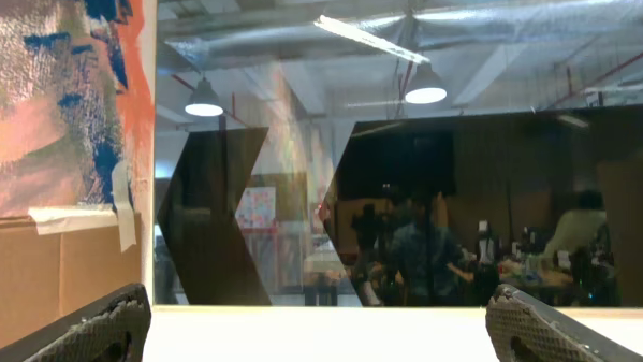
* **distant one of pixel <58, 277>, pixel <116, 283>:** pixel <116, 283>
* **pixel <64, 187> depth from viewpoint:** 60.8cm
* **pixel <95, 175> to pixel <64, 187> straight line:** 7.0cm
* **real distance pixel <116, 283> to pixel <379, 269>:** 55.9cm
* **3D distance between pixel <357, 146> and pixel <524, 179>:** 36.6cm
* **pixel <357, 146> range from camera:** 79.5cm
